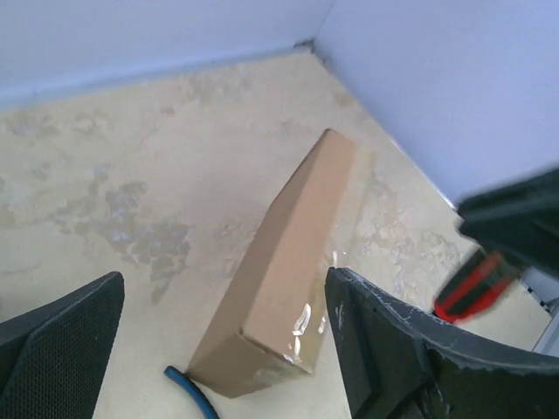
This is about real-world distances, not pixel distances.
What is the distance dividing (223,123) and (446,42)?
0.433 meters

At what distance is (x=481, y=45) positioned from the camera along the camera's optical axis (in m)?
0.664

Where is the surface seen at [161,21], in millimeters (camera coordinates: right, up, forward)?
(-187, 297, 577)

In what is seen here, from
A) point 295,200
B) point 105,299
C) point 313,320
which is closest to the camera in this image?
point 105,299

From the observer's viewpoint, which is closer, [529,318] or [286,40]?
[529,318]

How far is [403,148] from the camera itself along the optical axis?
2.693 feet

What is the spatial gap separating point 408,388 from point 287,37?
844 millimetres

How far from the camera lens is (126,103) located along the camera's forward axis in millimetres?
567

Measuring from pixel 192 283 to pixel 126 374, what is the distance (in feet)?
0.415

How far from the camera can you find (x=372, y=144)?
0.753 meters

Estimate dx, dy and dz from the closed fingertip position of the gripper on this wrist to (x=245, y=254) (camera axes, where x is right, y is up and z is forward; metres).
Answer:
(-0.025, -0.033, 0.340)

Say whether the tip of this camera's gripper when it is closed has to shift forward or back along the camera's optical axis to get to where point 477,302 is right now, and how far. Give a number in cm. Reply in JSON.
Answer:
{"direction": "forward", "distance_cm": 11.5}

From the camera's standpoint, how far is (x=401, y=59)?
0.770 m

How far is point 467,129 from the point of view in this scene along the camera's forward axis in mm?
731

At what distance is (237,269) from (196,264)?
0.054m

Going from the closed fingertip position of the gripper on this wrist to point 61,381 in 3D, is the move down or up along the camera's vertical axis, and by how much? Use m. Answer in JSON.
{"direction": "down", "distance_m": 0.017}

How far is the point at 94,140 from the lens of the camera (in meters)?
0.510

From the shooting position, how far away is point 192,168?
0.551 meters

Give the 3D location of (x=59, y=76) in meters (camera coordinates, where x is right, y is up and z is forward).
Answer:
(-0.329, 0.200, 0.536)

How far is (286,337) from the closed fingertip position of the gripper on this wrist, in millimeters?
149

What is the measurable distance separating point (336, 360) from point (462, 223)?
311 mm

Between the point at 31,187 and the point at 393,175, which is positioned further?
the point at 393,175

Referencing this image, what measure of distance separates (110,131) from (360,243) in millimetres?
415

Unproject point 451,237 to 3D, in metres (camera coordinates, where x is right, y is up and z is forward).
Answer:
(0.306, -0.051, 0.695)

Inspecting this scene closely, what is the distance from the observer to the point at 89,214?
45.1cm

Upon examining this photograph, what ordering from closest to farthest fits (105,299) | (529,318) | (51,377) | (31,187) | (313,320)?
(51,377)
(105,299)
(313,320)
(31,187)
(529,318)

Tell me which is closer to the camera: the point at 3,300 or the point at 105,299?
the point at 105,299
